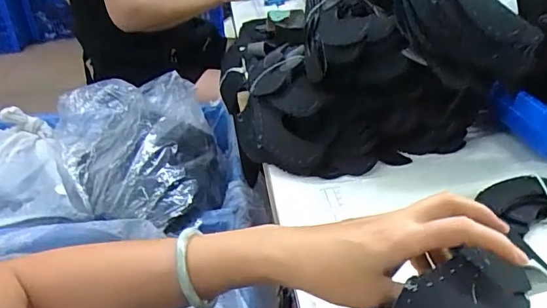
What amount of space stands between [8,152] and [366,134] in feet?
2.188

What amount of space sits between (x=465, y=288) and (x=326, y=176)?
0.249 metres

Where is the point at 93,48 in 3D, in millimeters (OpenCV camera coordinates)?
(-514, -302, 1377)

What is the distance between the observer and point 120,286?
36.6 cm

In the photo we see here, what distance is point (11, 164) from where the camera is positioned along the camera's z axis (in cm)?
85.2

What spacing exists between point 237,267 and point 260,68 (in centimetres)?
39.3

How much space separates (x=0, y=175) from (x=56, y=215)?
123mm

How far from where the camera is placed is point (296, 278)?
32.4cm

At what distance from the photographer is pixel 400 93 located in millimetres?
521

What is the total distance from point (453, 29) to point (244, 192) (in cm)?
47.2

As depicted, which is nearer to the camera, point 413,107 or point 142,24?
point 413,107

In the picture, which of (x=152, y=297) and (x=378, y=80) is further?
(x=378, y=80)

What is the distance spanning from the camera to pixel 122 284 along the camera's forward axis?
1.201 feet

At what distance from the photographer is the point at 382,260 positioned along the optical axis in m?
0.312

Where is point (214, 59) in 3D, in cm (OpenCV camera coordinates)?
(-15.5, -25.0, 127.2)

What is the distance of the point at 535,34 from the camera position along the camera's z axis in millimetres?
501

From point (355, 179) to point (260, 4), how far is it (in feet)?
2.575

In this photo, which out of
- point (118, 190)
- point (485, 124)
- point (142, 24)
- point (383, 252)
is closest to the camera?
point (383, 252)

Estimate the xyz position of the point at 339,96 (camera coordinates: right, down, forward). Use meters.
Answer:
(0.073, -0.063, 0.532)

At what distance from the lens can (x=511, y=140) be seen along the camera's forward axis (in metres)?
0.601

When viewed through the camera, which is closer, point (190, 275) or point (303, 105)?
point (190, 275)

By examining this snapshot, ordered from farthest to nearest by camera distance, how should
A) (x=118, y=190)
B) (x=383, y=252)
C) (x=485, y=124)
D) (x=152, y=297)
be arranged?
(x=118, y=190) → (x=485, y=124) → (x=152, y=297) → (x=383, y=252)

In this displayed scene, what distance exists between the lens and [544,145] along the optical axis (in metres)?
0.522
